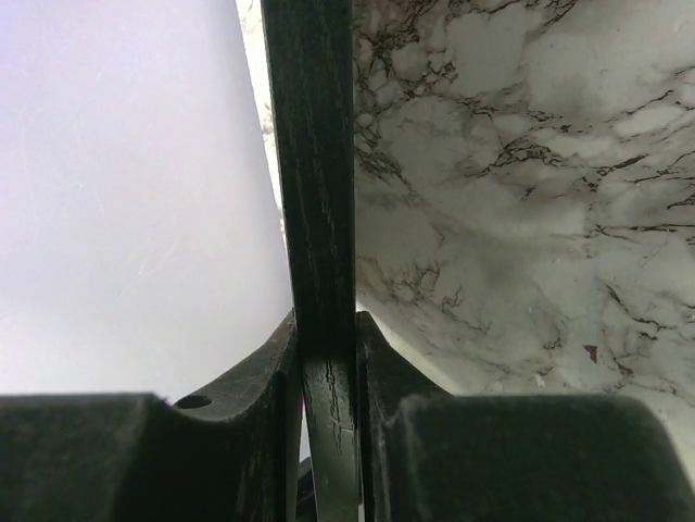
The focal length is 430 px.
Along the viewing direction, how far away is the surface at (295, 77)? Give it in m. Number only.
0.083
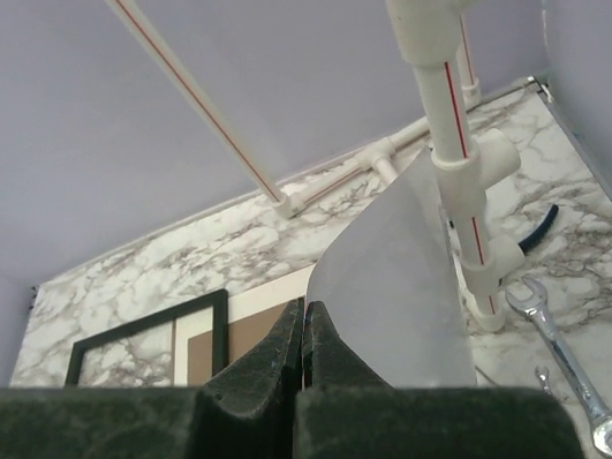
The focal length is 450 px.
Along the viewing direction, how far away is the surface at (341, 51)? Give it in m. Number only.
0.711
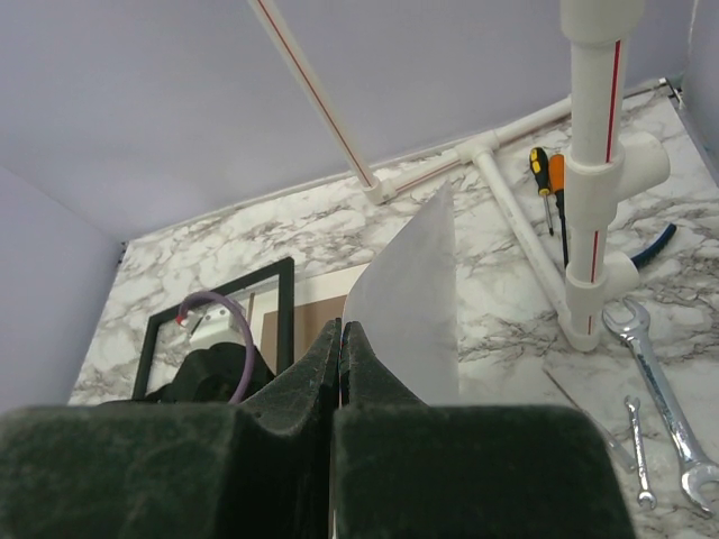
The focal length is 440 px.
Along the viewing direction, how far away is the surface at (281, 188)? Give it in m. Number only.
0.908
